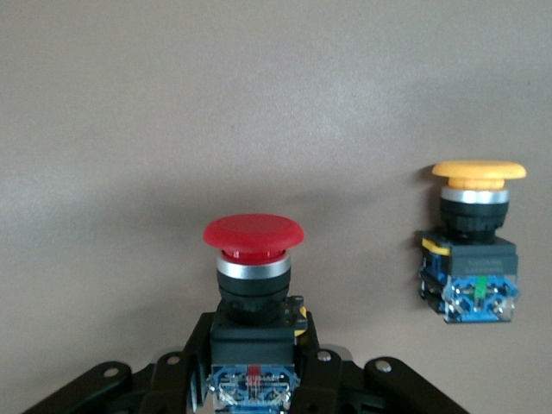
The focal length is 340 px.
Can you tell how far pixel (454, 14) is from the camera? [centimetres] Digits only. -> 16.2
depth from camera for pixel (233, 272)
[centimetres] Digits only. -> 11.8
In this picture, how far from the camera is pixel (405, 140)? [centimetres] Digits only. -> 16.9
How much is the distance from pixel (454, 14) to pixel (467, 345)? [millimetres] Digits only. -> 176
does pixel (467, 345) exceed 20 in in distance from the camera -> No
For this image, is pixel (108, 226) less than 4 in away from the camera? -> No
